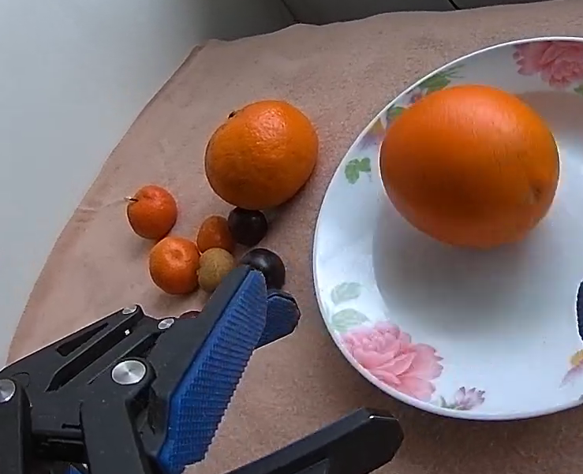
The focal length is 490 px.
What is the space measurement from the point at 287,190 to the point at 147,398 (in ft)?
0.69

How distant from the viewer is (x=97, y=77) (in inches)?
18.51

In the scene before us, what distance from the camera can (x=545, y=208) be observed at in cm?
16.1

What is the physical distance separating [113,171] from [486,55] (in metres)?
0.40

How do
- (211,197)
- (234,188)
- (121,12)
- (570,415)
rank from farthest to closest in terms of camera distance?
(121,12), (211,197), (234,188), (570,415)

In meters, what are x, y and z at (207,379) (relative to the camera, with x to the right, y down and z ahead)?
(-0.016, 0.027, 0.088)

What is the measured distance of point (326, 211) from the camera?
0.23 m

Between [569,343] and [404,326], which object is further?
[404,326]

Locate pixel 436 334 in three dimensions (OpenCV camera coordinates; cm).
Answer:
(5.5, 3.9, 18.3)

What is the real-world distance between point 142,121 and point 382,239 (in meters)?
0.38

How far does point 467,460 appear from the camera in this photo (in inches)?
6.27

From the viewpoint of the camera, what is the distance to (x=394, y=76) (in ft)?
0.98

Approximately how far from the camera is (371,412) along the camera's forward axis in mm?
107

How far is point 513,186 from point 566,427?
90mm

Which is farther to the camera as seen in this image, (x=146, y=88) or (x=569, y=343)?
(x=146, y=88)

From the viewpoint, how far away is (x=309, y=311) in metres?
0.25

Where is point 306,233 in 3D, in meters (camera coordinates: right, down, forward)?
(0.008, -0.002, 0.278)

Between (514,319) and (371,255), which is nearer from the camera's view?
(514,319)

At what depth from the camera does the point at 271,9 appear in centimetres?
60.6

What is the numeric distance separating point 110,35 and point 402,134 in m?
0.42

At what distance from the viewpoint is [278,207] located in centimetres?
30.4

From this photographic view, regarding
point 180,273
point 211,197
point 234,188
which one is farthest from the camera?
point 211,197
